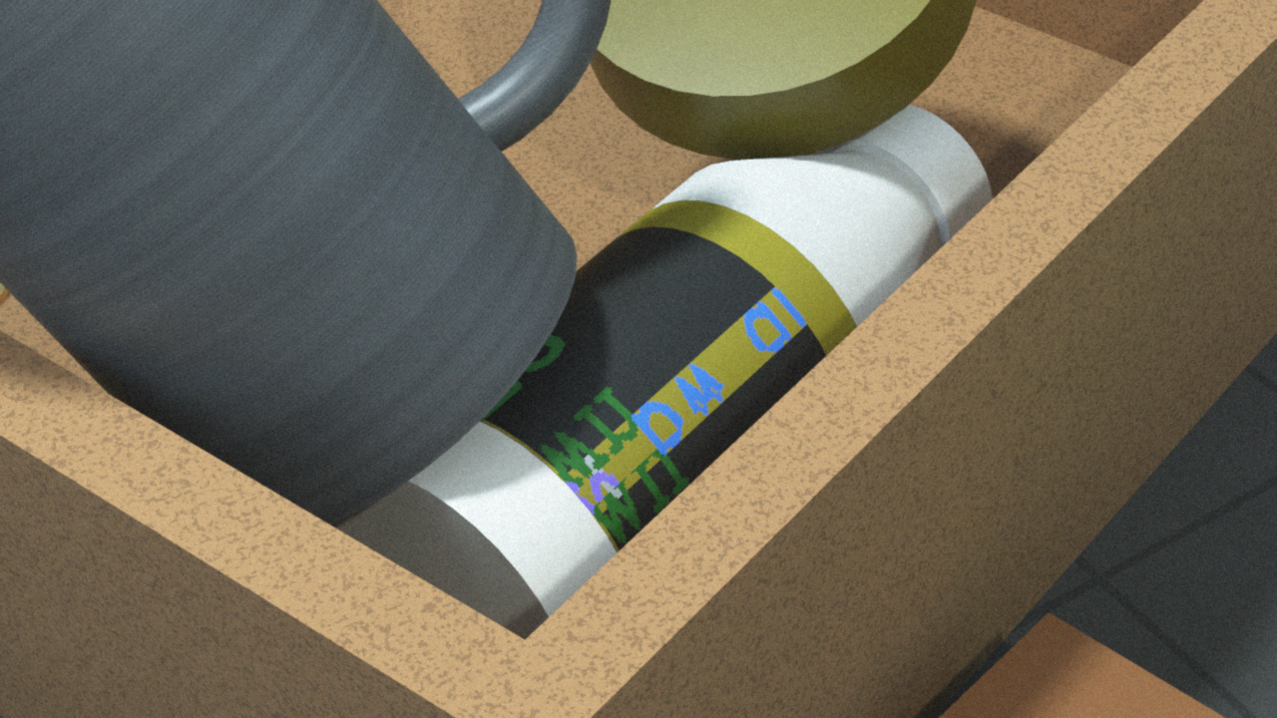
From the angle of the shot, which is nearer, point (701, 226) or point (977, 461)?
point (977, 461)

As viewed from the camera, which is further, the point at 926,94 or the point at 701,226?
the point at 926,94

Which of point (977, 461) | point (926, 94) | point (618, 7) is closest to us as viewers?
point (977, 461)

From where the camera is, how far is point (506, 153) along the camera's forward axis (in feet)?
1.610

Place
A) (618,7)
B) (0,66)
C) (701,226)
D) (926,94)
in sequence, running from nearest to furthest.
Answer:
(0,66) < (701,226) < (618,7) < (926,94)

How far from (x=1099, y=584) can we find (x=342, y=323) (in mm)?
139

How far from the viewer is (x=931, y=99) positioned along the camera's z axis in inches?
19.59

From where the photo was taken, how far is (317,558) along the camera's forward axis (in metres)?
0.314

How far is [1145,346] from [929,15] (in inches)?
2.50

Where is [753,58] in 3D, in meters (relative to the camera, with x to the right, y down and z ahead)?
(0.019, -0.048, 0.406)

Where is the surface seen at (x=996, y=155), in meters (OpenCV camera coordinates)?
(0.069, -0.039, 0.483)

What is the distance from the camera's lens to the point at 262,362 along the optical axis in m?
0.336

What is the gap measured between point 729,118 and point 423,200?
8.3 centimetres

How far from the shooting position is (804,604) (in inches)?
12.96

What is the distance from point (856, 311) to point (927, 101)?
117mm

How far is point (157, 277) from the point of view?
33.0 centimetres

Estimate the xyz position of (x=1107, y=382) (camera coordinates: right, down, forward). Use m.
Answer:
(0.072, 0.004, 0.388)

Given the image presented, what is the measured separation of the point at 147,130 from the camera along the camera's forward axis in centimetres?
32.0

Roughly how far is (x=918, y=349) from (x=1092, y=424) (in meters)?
0.063

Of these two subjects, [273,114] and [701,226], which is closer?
[273,114]

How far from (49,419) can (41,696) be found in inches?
2.46

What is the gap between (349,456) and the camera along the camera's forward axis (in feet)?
1.130

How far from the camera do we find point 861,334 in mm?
340
